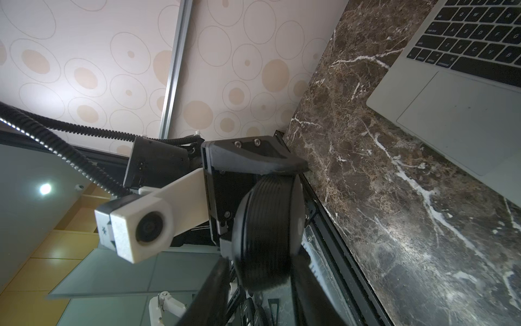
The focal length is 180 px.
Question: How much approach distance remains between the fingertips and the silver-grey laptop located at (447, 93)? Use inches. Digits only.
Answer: 8.4

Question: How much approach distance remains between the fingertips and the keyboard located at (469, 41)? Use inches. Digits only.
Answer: 9.2

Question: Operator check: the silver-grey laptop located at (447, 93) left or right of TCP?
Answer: right

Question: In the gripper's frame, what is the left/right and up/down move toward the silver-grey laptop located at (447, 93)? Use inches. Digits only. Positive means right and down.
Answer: (+10.5, -2.1)

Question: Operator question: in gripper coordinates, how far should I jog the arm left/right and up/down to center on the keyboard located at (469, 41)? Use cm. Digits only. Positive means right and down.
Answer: (+28.8, -11.5)

